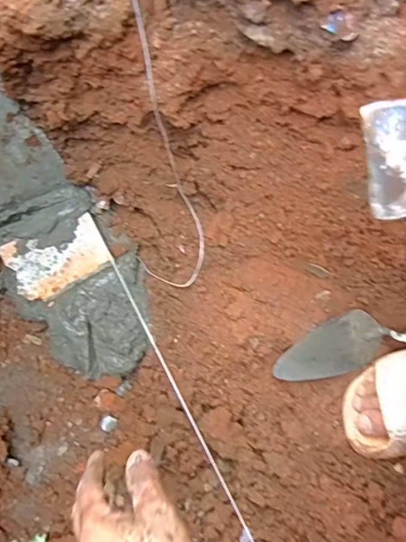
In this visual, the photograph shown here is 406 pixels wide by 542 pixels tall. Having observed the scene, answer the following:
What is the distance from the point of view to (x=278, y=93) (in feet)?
1.704

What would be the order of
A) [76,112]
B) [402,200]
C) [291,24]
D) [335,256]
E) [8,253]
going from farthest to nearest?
[8,253] → [335,256] → [76,112] → [291,24] → [402,200]

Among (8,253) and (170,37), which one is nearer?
(170,37)

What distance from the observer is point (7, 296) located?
2.429 feet

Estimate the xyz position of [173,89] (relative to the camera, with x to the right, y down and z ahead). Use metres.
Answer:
(-0.034, -0.213, 0.518)

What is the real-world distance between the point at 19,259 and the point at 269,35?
1.568 ft

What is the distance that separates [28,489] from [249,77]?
594 mm

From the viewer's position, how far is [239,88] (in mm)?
530

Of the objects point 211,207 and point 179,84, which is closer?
point 179,84

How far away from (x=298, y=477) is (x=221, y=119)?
477 millimetres

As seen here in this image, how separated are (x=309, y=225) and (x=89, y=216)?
34.0cm

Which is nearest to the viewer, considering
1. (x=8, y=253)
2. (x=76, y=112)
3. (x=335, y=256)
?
(x=76, y=112)

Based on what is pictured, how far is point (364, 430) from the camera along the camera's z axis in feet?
2.049

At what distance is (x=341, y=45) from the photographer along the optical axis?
0.443 meters

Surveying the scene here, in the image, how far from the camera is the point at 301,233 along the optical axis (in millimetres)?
629

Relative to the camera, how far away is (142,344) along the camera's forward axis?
72.9cm

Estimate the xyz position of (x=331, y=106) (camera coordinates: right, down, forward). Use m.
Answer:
(0.152, -0.195, 0.512)

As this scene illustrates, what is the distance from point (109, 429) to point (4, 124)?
459 millimetres

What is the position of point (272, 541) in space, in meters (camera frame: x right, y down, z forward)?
(0.096, 0.365, 0.648)

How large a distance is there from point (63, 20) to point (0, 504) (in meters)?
0.575

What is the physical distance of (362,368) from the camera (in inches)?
26.19

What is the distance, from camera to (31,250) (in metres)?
0.702

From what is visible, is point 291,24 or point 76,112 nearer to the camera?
point 291,24
